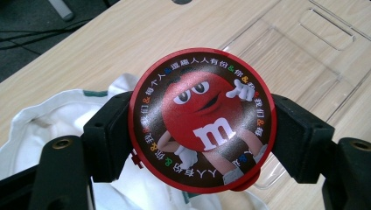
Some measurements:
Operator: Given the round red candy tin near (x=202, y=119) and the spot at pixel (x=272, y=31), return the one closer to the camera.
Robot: round red candy tin near (x=202, y=119)
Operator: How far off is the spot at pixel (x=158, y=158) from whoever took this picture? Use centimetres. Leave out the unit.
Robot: 8
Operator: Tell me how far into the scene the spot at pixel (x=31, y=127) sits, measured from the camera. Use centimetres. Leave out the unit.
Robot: 25
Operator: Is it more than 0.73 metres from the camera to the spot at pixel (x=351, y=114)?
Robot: nope
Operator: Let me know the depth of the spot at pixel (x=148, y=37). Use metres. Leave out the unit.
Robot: 0.36
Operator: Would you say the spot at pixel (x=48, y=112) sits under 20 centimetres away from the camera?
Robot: nope
